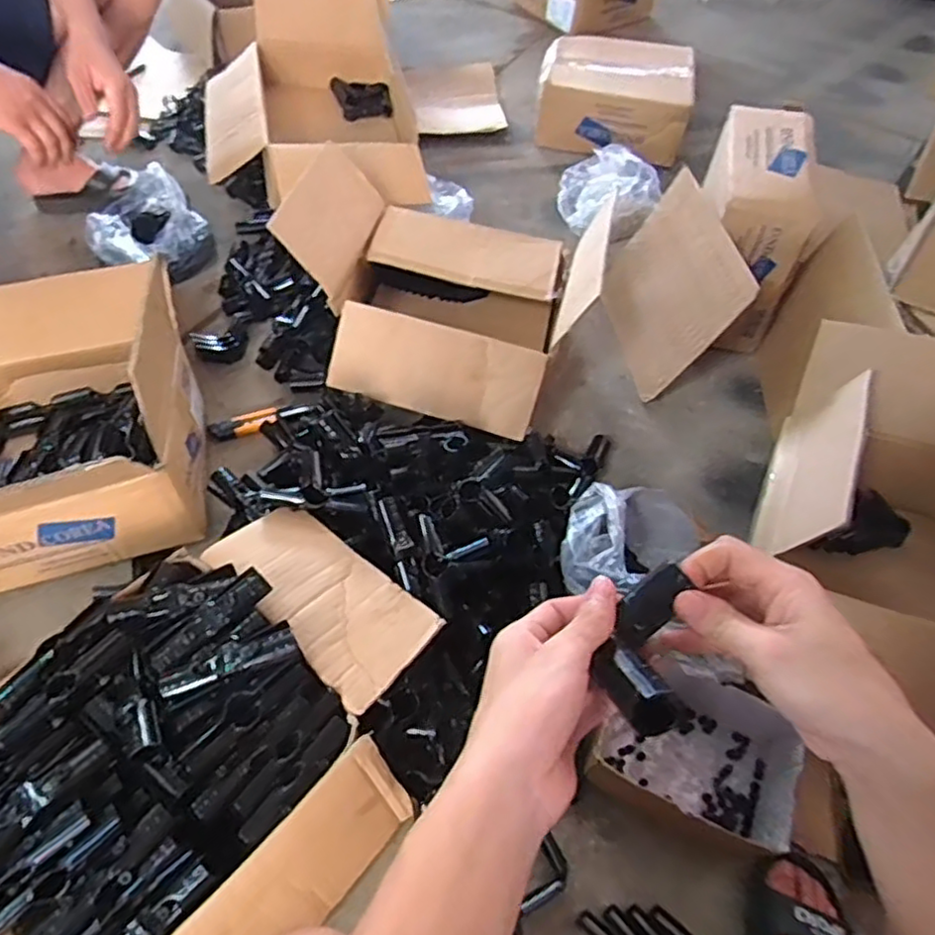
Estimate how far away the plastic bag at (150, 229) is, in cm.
118.9
